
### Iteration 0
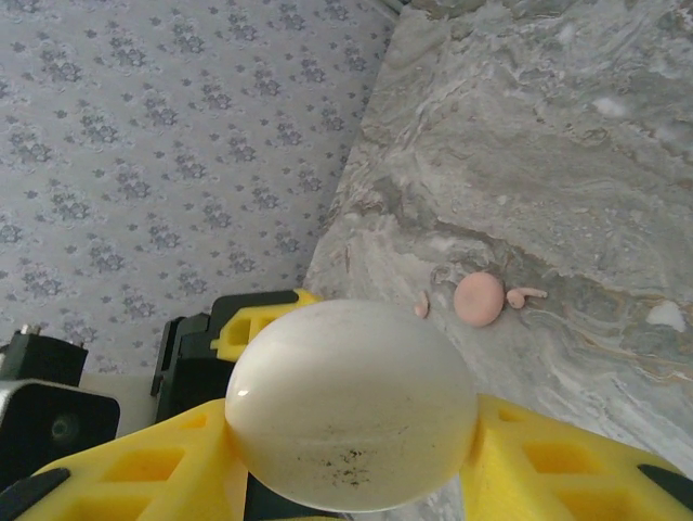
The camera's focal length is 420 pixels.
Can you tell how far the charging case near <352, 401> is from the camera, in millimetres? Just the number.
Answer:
73
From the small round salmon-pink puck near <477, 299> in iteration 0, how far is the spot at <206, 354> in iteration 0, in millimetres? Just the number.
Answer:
274
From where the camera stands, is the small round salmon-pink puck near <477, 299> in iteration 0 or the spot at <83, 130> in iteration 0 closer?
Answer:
small round salmon-pink puck near <477, 299> in iteration 0

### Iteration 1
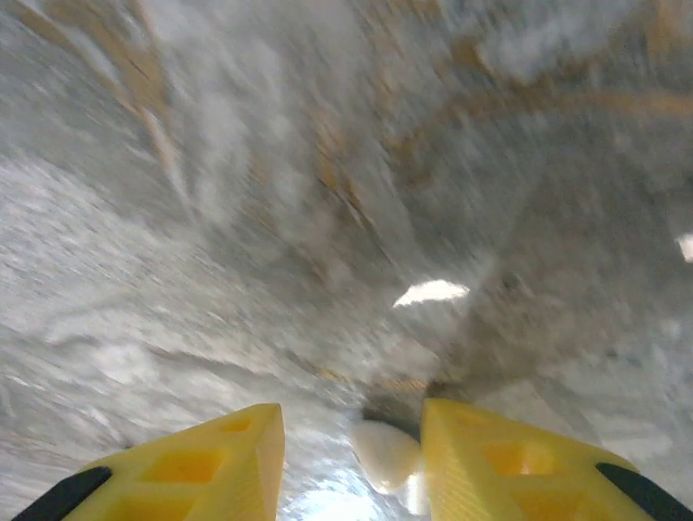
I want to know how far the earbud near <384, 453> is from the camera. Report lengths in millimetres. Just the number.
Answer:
95
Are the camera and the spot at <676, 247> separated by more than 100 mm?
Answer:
no
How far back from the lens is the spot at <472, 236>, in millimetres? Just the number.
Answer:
70
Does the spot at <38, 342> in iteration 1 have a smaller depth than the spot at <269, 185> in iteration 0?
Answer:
yes
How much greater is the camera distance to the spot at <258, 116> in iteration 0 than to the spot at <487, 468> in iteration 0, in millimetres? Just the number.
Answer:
622

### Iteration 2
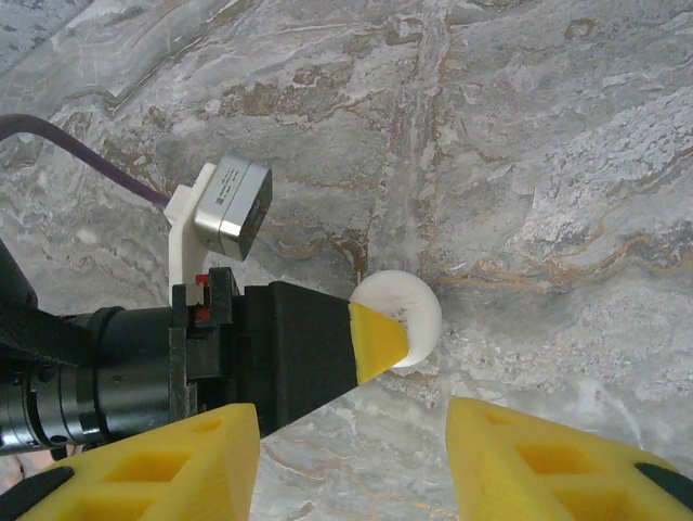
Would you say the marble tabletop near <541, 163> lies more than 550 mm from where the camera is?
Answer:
no

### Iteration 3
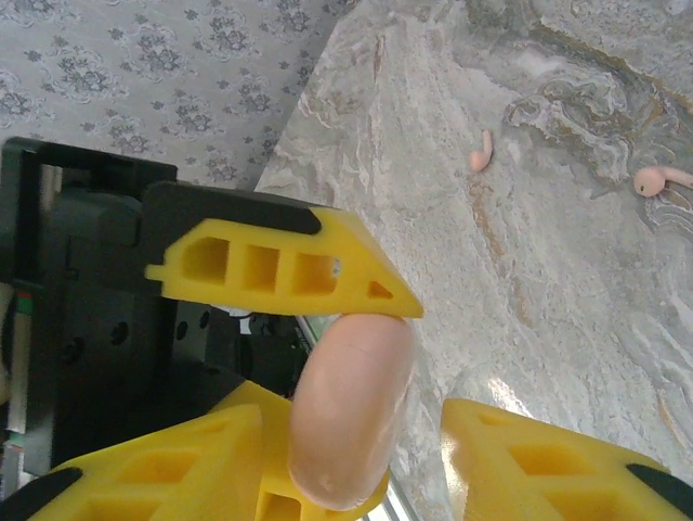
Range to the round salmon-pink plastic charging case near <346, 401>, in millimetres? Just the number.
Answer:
83

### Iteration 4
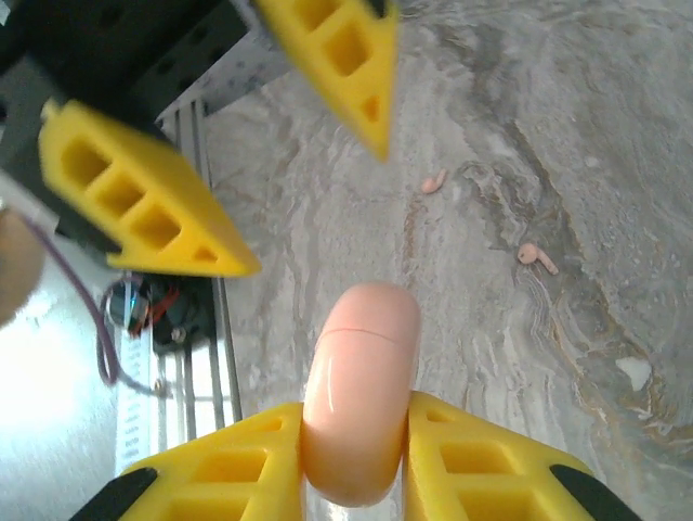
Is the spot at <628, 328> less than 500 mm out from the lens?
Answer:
yes
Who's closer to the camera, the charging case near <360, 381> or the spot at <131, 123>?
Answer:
charging case near <360, 381>
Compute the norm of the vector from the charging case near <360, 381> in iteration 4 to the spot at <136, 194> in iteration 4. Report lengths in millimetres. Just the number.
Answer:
79
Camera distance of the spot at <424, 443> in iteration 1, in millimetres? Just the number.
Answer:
90

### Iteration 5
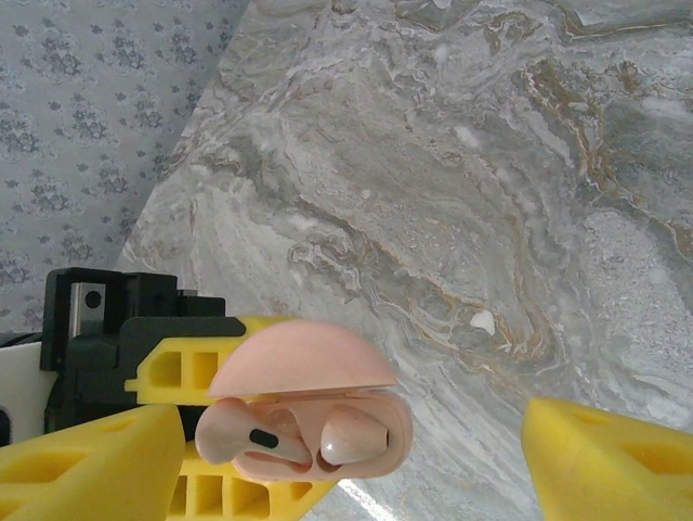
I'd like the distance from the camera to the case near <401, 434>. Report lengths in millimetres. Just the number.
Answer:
103
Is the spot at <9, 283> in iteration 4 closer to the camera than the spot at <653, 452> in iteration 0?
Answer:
no
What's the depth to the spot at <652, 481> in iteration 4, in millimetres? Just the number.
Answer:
248
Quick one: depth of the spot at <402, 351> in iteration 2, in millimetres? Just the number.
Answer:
201
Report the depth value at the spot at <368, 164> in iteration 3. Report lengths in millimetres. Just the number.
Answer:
426
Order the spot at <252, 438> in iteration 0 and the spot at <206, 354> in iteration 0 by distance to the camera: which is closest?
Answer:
spot at <252, 438> in iteration 0
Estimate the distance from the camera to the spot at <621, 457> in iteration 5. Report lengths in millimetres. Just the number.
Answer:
64
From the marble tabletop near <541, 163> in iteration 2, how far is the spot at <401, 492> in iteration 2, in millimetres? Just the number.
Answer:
205
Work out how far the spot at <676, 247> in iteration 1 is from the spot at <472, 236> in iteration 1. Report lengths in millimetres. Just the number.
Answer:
29
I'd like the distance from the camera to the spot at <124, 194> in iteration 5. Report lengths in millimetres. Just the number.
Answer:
666
